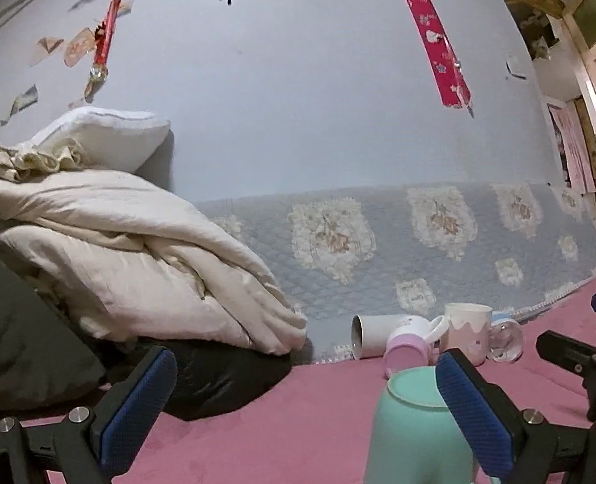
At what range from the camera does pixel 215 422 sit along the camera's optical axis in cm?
29.7

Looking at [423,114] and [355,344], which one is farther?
[423,114]

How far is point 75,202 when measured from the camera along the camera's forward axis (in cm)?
33.0

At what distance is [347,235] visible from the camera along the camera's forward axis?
702mm

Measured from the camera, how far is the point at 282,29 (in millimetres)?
819

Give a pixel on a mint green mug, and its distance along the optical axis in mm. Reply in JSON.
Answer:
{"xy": [416, 446], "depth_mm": 142}

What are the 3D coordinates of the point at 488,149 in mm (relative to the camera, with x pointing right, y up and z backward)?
(618, 312, -833)

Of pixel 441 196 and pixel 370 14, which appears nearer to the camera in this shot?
pixel 441 196

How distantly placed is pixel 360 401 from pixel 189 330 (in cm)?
22.3

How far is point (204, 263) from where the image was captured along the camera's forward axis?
41.1 cm

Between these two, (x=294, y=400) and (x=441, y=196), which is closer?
(x=294, y=400)

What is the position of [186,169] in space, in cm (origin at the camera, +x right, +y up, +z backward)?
(-30.6, 20.2, -79.5)

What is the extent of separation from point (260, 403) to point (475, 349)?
1.058 ft

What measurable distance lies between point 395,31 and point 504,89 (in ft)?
1.484

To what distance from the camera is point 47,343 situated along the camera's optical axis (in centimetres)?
24.6

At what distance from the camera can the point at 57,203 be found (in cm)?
31.3

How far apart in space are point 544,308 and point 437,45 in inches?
35.74

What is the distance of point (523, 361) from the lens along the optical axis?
0.389m
